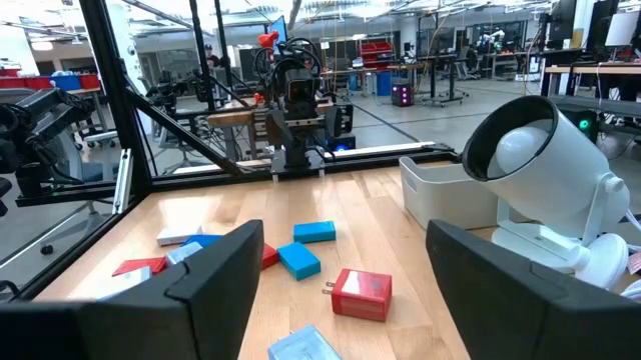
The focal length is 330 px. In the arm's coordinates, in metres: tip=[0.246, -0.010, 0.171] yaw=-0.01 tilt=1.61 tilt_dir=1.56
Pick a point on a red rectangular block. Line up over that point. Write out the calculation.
Red rectangular block: at (270, 254)
Where the gripper would land: below the picture
Error right in the picture ≈ -0.092 m
Error up in the picture ≈ 0.280 m
Picture right, in the arm's axes = (cos(yaw), sin(yaw)) = (cos(-0.01), sin(-0.01)) = (1.000, -0.010)
Picture up, in the arm's axes = (-sin(yaw), cos(yaw)) = (0.010, 1.000)
Move = error right * picture right + error up * picture up = -0.092 * (1.000, -0.010) + 0.280 * (0.010, 1.000) = (-0.089, 0.281) m
Goal = tip + move = (0.246, -0.010) + (-0.089, 0.281) = (0.157, 0.271) m
Length of the move = sqrt((-0.089)^2 + 0.281^2) = 0.295 m
Lined up to begin with (within 0.02 m)? 0.295 >= 0.02, so no
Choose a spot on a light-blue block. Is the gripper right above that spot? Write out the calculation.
Light-blue block: at (298, 260)
Where the gripper would land: below the picture
Error right in the picture ≈ -0.053 m
Error up in the picture ≈ 0.259 m
Picture right, in the arm's axes = (cos(yaw), sin(yaw)) = (cos(-0.01), sin(-0.01)) = (1.000, -0.010)
Picture up, in the arm's axes = (-sin(yaw), cos(yaw)) = (0.010, 1.000)
Move = error right * picture right + error up * picture up = -0.053 * (1.000, -0.010) + 0.259 * (0.010, 1.000) = (-0.050, 0.260) m
Goal = tip + move = (0.246, -0.010) + (-0.050, 0.260) = (0.196, 0.250) m
Length of the move = sqrt((-0.050)^2 + 0.260^2) = 0.265 m
Lined up (within 0.02 m)? 0.265 >= 0.02, so no
